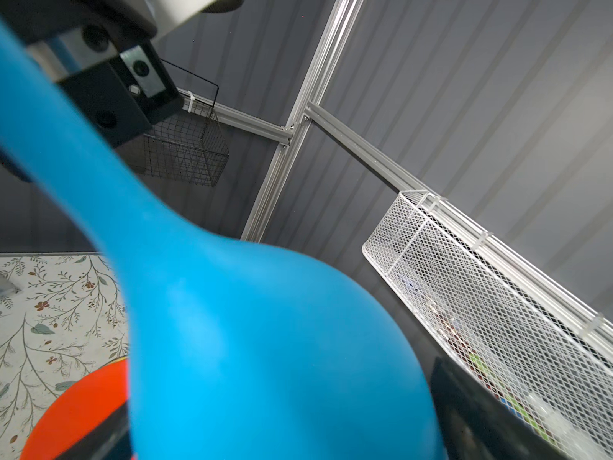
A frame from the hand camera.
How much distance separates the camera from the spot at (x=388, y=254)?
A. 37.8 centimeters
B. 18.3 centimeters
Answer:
A. 37.8 centimeters
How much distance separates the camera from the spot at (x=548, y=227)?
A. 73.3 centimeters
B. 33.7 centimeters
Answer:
B. 33.7 centimeters
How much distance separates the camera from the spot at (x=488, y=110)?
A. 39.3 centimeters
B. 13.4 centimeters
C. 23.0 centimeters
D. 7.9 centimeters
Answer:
A. 39.3 centimeters
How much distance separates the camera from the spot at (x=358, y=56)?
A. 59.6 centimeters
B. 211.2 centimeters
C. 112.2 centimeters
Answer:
A. 59.6 centimeters
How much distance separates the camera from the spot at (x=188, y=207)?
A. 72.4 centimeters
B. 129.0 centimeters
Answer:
A. 72.4 centimeters
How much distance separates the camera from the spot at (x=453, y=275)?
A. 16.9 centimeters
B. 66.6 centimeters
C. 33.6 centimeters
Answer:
C. 33.6 centimeters
